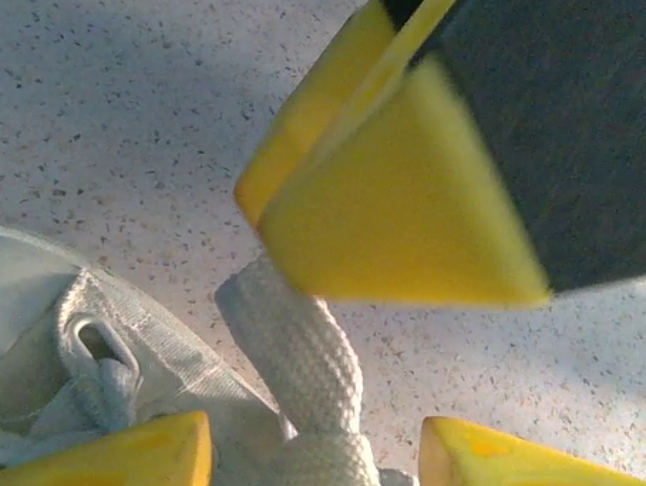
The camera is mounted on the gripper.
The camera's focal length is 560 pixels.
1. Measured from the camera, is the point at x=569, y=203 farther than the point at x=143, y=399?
Nope
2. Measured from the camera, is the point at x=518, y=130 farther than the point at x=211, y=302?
Nope
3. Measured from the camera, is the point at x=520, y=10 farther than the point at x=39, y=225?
Nope
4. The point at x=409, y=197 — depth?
0.070 m
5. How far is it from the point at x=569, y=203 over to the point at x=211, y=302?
0.172 m
